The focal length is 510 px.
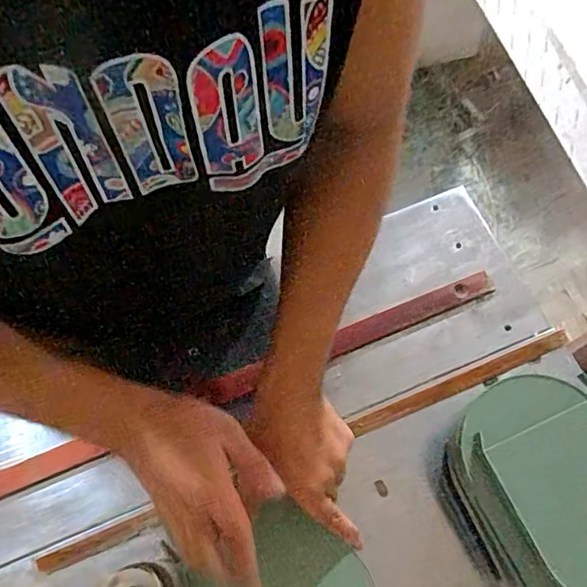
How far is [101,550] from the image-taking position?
50.7 centimetres

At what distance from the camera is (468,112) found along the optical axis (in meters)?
1.765

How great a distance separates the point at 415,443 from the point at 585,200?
136.6cm

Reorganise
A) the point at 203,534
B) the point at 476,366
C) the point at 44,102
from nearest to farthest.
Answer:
the point at 44,102 < the point at 203,534 < the point at 476,366

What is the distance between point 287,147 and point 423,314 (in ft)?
1.149

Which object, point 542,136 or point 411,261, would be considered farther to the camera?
point 542,136

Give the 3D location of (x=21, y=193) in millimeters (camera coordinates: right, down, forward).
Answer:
(-138, -49, 276)

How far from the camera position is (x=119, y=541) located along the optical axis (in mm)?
512

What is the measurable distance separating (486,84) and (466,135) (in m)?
0.162

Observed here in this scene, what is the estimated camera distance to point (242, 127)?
29.1cm

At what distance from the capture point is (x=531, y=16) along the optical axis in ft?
4.065

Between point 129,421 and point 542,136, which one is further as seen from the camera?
point 542,136

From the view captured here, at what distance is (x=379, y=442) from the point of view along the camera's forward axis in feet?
1.792

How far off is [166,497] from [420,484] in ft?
0.874

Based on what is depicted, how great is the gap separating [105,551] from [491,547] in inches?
15.23

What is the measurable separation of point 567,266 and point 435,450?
1301 mm

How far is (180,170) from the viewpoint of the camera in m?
0.320

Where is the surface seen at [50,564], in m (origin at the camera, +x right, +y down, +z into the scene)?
(-0.245, 0.275, 0.499)

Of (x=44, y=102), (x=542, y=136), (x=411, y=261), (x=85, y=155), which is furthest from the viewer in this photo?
(x=542, y=136)

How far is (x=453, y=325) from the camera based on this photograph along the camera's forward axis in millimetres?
604

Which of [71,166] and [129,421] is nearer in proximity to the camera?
[71,166]

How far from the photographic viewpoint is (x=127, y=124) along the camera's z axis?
0.898 ft

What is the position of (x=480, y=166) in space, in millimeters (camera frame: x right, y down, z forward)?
(626, -410, 1755)
